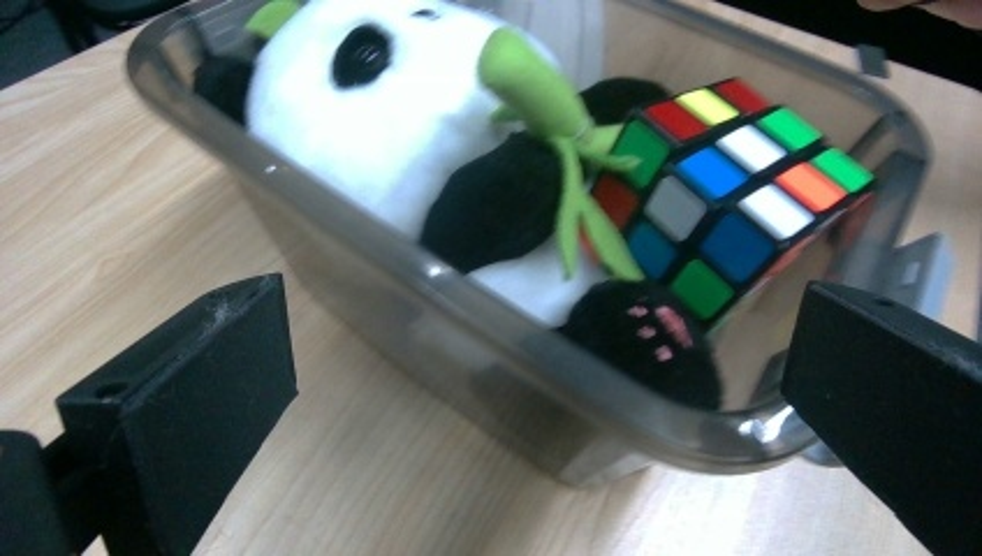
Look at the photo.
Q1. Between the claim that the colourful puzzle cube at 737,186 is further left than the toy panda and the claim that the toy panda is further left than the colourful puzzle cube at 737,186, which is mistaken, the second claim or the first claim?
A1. the first claim

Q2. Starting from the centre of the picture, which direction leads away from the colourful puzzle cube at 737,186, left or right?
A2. left

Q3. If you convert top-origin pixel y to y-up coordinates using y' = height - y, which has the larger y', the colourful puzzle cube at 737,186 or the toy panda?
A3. the toy panda

